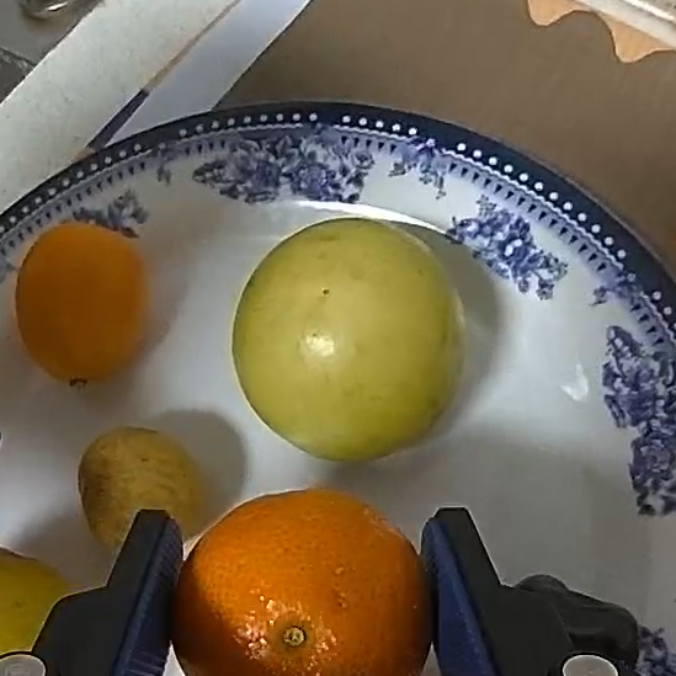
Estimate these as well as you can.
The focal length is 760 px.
(1) If I poke the right side of the small brownish fruit at x=143, y=483, as seen in the image, does it move closer to the big pale green fruit at x=349, y=338?
A: no
B: yes
Solution: A
(2) Suppose the picture is mirrored left-to-right. Is the small brownish fruit at x=143, y=483 then to the right or left of the big pale green fruit at x=349, y=338?
A: right
B: left
Solution: A
